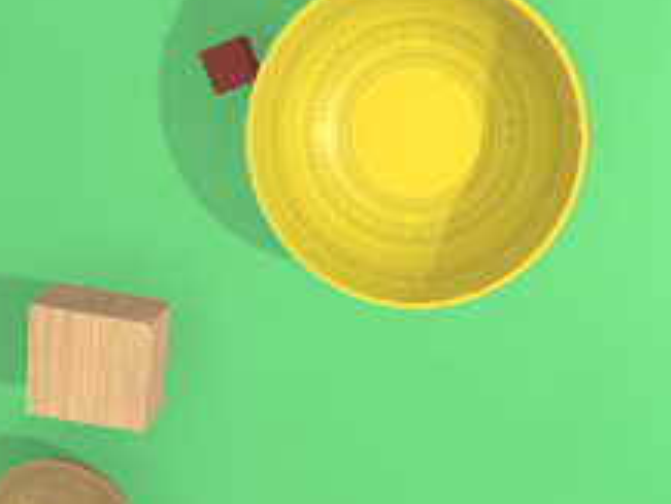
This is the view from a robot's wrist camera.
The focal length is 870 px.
The cube located at [230, 63] — depth in meters? 0.424 meters
In this picture, how far from the camera is the bowl located at [415, 137] in meters? 0.442 meters
Distance between the cube located at [230, 63] and the spot at [530, 499] please
Measure in meters. 0.294 meters
How far from the spot at [595, 38] is the spot at [660, 273] in meters? 0.127 meters
Tell me the distance between the bowl located at [415, 137] and the spot at [372, 199]. Measure in meters. 0.038 meters
How far does the camera sit from the spot at [595, 38] in meters? 0.425 meters
